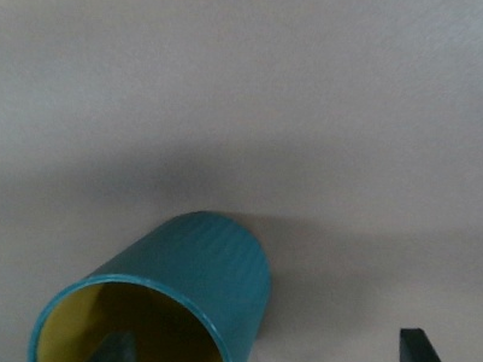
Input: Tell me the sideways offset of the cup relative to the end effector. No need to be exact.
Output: left by 0.03 m
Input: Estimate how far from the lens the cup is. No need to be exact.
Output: 0.18 m
